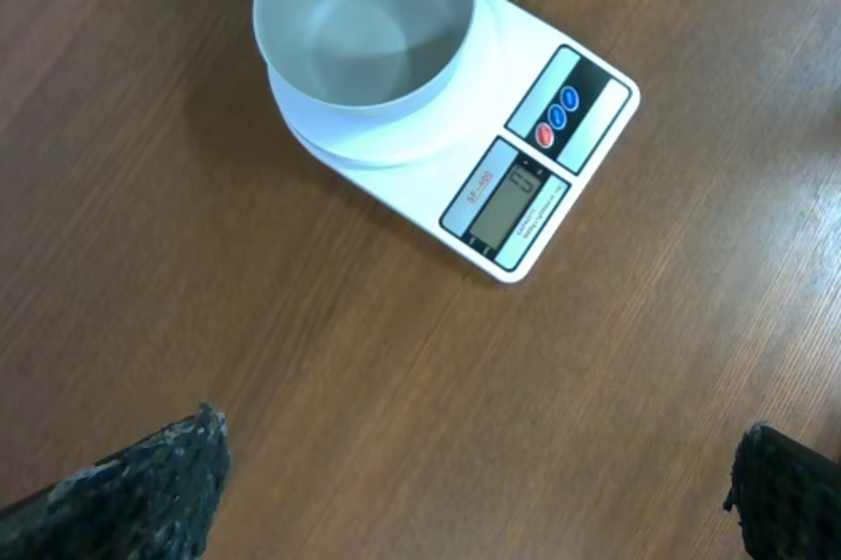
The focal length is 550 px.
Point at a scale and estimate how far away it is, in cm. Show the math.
Location: (482, 165)
Endpoints: (380, 201), (511, 4)
Apparent size = √((511 − 380)² + (201 − 4)²) = 237 px
True size ≈ 15.3 cm
Depth = focal length × true size ÷ apparent size = 550 × 15.3 ÷ 237 = 35.5 cm
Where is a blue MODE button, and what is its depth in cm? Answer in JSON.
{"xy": [568, 96], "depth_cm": 34.3}
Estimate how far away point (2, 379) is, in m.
0.354
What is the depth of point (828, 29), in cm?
36.2
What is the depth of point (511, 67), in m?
0.343
